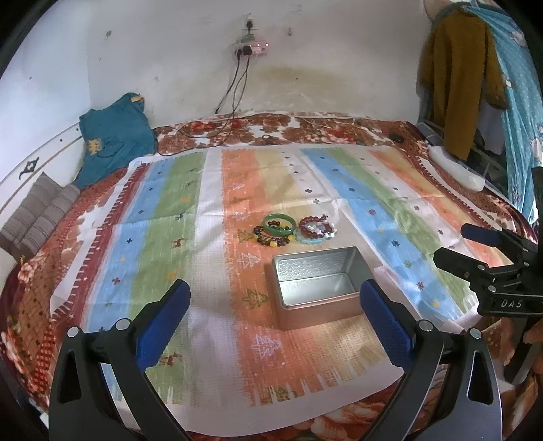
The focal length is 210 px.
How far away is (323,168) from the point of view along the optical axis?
67.7 cm

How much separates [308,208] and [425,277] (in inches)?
12.49

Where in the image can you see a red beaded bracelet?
(314,227)

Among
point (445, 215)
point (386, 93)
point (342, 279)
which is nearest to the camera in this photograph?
point (342, 279)

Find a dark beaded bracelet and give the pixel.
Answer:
(272, 239)

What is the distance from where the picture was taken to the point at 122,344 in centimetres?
5.3

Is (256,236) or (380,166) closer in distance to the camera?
(256,236)

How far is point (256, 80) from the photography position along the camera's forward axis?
2.935ft

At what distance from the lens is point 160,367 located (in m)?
0.202

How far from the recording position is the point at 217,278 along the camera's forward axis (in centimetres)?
33.6

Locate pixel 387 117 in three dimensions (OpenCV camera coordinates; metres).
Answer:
(0.732, -0.698, 1.094)

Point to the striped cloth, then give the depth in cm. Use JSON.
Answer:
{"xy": [170, 210], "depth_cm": 47.5}

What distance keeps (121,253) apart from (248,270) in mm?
287

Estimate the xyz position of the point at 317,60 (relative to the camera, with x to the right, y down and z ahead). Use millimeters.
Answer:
(226, -874, 848)

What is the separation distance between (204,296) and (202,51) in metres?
1.099

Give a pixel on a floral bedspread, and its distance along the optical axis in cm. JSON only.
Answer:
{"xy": [272, 131], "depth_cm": 92.0}

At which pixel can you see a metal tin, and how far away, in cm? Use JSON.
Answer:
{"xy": [317, 287], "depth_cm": 33.0}

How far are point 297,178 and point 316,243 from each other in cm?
25.6

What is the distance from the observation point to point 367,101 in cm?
102.7

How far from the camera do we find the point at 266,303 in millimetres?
310

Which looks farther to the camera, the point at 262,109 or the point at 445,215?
the point at 262,109

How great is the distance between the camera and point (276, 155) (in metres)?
0.741
